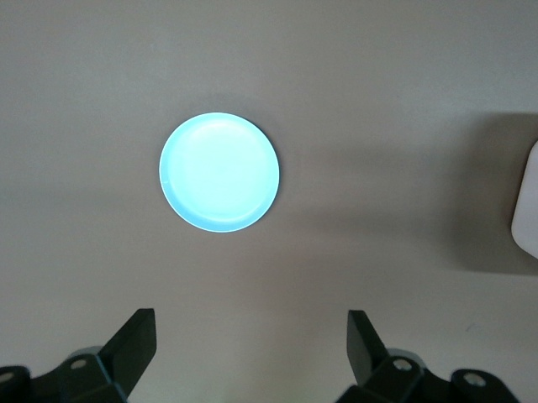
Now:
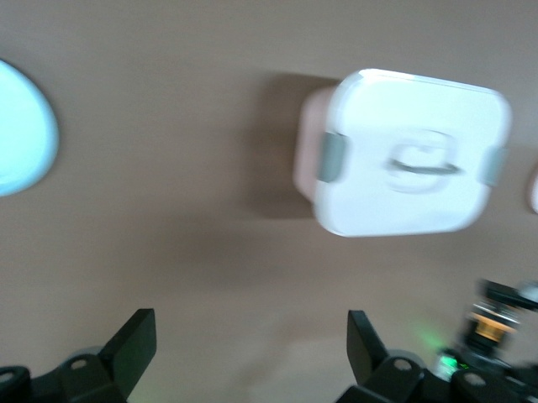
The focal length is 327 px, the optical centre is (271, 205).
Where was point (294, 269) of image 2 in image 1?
[497, 331]
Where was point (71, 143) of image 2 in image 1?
[288, 187]
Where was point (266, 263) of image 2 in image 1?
[462, 319]
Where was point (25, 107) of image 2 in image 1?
[259, 158]
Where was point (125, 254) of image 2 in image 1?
[320, 292]
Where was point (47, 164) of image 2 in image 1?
[268, 206]
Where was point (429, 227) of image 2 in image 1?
out of view
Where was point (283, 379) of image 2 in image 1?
out of view
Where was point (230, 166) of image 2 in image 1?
[434, 212]
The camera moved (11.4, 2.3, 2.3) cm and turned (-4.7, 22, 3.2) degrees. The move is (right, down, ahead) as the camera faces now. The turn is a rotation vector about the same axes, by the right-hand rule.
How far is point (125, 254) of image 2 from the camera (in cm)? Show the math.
Same point in image 1: (320, 292)
Lens distortion: small
With the camera's turn undone = (320, 292) rotated by (4.7, -22, -3.2) degrees = (197, 265)
Disparity in x = 197 - 125 = 72 px
Pixels from centre = 197 - 271 = -74 px
Depth = (focal length * move right - pixels from centre * move ahead) / disparity = (327 * 11.4 - (-74) * 2.3) / 72 = (3727.8 - (-170.2)) / 72 = 3898 / 72 = 54.1 cm
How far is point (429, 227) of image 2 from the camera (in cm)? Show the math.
Same point in image 1: out of view, so can't triangulate
Depth by eye: about 54.7 cm
